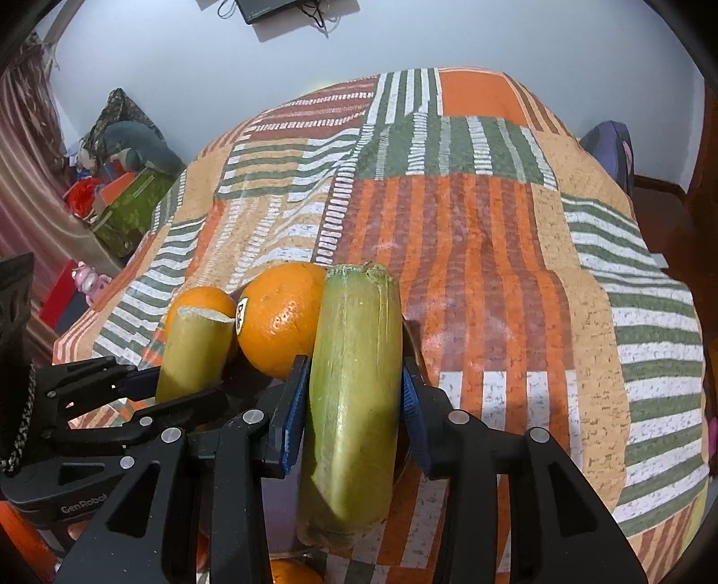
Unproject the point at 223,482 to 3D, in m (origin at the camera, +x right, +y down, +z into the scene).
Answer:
(-0.030, 0.044, 0.050)

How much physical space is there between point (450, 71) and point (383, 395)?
1.679ft

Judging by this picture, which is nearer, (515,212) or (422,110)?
(515,212)

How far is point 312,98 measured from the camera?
37.1cm

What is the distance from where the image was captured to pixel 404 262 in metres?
0.204

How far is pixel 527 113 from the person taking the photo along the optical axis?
0.252m

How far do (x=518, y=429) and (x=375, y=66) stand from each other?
1.162 m

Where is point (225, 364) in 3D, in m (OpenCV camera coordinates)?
(-0.072, 0.038, 0.145)

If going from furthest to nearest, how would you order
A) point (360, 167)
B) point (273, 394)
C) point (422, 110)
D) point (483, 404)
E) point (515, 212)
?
1. point (422, 110)
2. point (360, 167)
3. point (515, 212)
4. point (483, 404)
5. point (273, 394)

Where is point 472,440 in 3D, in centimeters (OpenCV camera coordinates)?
(3.4, 3.9, 6.4)

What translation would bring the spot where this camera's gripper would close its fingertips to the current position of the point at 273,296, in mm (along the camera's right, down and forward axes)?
(-41, -37, 8)

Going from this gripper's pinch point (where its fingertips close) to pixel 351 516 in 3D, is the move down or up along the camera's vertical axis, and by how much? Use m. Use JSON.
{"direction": "down", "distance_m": 0.036}

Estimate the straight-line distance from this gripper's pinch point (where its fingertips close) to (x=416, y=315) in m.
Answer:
0.055

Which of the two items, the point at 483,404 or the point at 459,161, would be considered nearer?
the point at 483,404

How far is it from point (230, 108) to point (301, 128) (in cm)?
100.0

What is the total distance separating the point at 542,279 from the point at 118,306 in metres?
0.466

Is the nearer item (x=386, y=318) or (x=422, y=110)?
(x=386, y=318)

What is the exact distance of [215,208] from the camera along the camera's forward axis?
324 millimetres

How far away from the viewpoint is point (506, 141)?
0.733ft

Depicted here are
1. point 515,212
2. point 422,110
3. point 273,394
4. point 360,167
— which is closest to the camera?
point 273,394

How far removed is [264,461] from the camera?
6.3 centimetres

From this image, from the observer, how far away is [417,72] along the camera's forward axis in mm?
353

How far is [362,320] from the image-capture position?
10.2 cm

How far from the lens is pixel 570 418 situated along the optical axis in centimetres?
9.4

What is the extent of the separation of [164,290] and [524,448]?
1.276 feet

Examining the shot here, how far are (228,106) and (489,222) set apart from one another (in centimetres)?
129.7

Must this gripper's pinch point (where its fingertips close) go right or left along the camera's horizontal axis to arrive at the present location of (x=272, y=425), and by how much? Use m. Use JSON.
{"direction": "left", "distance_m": 0.024}
